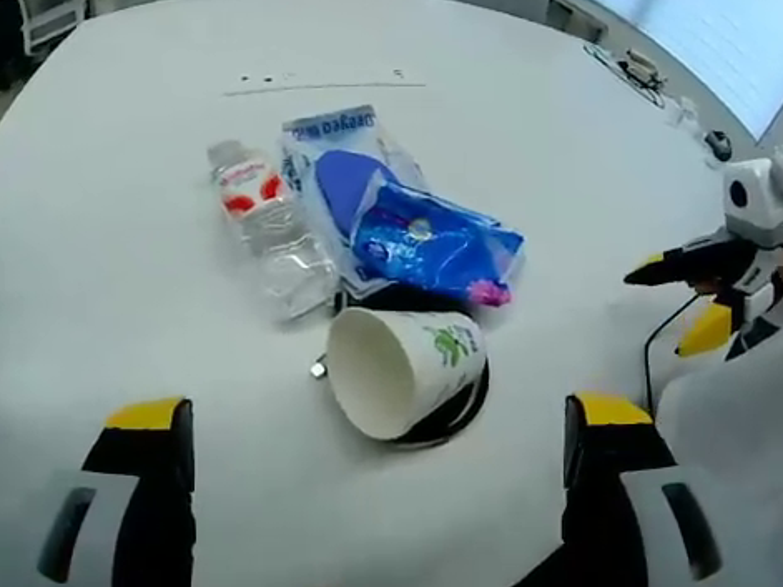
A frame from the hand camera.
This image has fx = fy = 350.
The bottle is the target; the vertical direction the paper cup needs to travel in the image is up.
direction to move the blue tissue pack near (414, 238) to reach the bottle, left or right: left
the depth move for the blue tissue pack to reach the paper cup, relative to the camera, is closer
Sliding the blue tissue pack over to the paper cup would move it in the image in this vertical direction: down.
